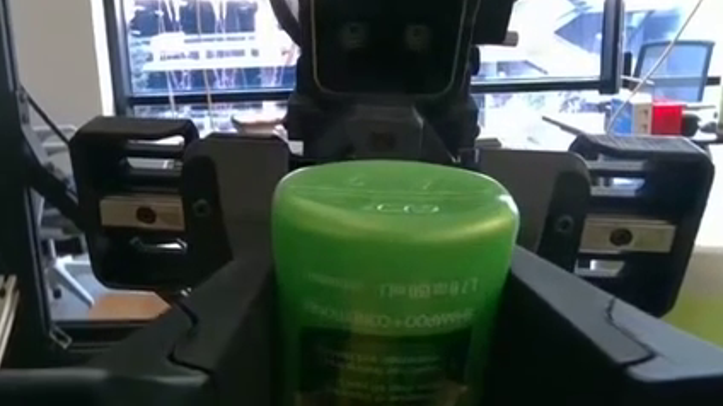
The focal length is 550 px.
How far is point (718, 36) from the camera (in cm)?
334.9
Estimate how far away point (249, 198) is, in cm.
14.3
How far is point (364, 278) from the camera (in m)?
0.074
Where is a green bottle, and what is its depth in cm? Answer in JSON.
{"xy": [394, 231], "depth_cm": 7.2}
